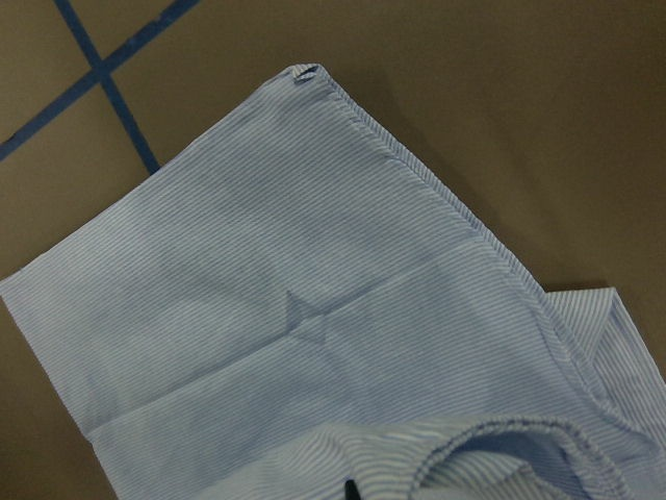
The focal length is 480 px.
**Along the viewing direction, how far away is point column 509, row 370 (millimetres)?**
276 millimeters

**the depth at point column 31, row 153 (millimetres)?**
342 millimeters

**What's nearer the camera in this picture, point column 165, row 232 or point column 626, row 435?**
point column 626, row 435

